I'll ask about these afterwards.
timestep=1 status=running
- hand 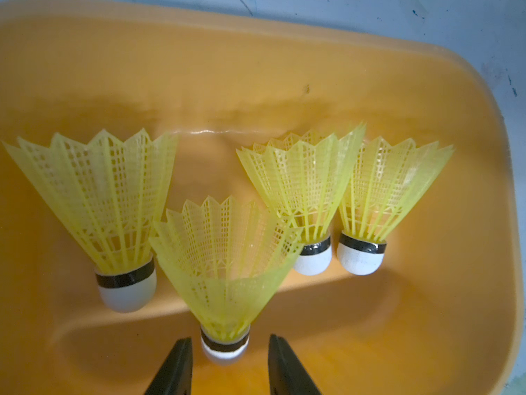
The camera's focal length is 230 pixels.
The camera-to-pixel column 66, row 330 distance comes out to 10.3 cm.
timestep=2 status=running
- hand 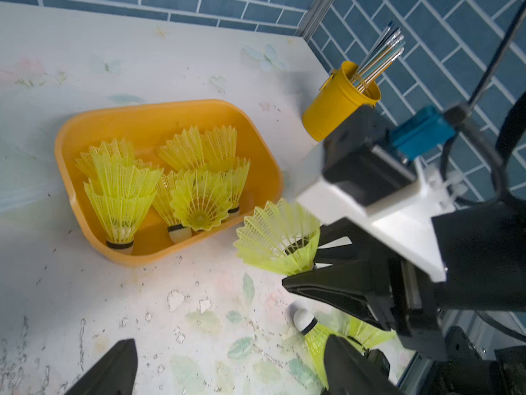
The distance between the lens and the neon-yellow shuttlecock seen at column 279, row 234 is 19.6 cm.
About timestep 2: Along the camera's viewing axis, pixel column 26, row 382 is 16.2 cm out.
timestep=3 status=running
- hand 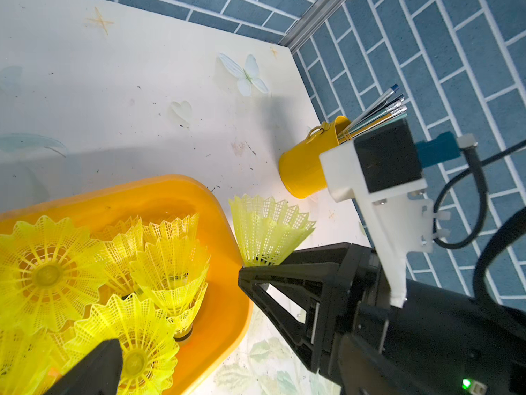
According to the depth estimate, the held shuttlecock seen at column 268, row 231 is 18.6 cm from the camera.
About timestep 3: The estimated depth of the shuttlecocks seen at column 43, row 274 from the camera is 13.4 cm.
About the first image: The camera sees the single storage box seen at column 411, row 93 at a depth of 12.7 cm.
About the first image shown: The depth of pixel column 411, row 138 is 13.8 cm.
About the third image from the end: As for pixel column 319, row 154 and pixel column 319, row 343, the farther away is pixel column 319, row 343.
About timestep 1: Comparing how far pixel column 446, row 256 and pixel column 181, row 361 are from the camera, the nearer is pixel column 181, row 361.
